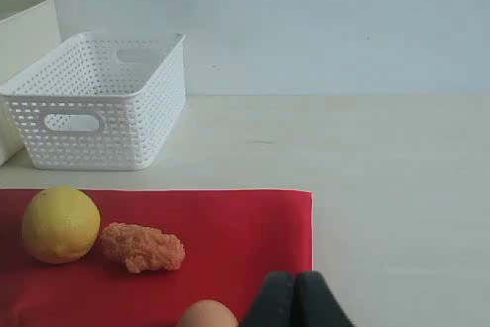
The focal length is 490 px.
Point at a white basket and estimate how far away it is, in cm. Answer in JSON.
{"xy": [98, 106], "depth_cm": 47.3}
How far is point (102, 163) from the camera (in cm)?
51.4
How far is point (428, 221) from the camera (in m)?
0.442
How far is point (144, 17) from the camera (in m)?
0.639
